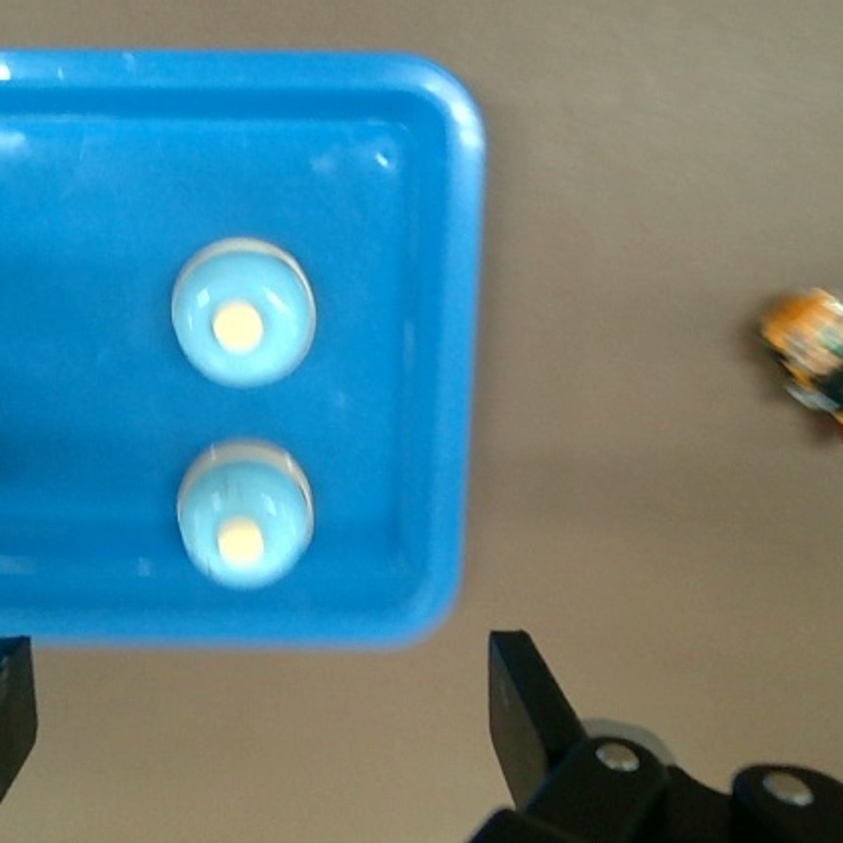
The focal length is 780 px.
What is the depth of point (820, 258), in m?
0.360
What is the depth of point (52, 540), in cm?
39.1
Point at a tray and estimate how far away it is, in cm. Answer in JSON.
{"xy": [456, 344], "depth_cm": 33.7}
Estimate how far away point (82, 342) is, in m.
0.367
